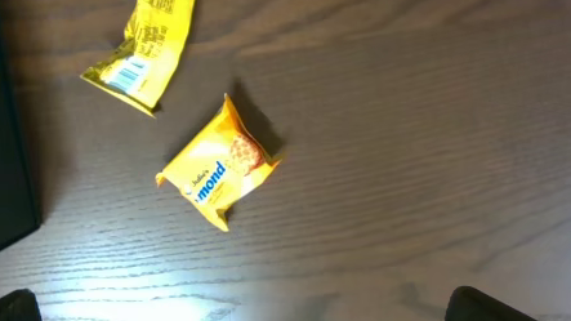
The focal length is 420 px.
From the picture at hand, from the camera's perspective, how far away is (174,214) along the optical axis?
0.978 feet

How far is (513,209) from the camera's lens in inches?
12.68

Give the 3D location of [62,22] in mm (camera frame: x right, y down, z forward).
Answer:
(-155, -96, 275)

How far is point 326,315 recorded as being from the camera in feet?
1.044

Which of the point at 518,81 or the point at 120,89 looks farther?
the point at 518,81

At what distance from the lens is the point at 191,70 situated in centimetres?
28.8

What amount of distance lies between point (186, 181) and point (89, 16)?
13.4 cm

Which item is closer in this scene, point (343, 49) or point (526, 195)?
point (343, 49)

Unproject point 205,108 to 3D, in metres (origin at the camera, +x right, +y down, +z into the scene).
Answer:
(-0.057, -0.036, 0.292)

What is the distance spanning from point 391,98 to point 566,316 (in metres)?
0.213

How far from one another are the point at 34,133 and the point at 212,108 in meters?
0.130

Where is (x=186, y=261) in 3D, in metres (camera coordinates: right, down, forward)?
(-0.074, 0.074, 0.303)

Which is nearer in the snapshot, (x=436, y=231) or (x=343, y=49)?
(x=343, y=49)

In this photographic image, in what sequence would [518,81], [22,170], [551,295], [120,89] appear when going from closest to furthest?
1. [120,89]
2. [22,170]
3. [518,81]
4. [551,295]

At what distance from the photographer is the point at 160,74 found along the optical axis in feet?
0.861

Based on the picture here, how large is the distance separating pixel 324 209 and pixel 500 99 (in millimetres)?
145

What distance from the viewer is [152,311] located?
0.305 metres

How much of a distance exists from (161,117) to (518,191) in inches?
10.31

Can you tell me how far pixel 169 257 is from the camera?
11.87 inches

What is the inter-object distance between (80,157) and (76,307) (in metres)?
0.115

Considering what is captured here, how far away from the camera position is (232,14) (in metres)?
0.286

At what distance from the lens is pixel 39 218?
0.286 meters

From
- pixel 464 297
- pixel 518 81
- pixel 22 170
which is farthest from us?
pixel 518 81
